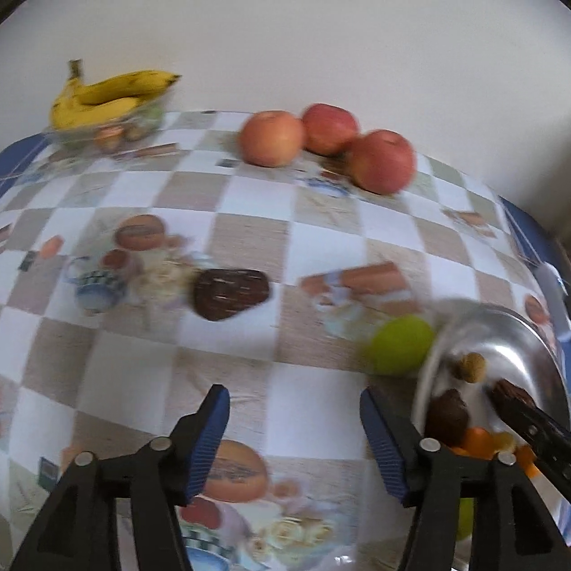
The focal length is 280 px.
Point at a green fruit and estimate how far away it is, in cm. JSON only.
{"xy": [402, 345], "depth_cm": 16.7}
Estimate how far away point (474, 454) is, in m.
0.142
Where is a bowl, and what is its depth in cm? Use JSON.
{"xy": [526, 333], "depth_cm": 20.3}
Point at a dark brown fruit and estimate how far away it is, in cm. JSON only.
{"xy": [231, 293], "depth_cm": 17.0}
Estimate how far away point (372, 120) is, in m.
0.333
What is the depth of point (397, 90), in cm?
28.0
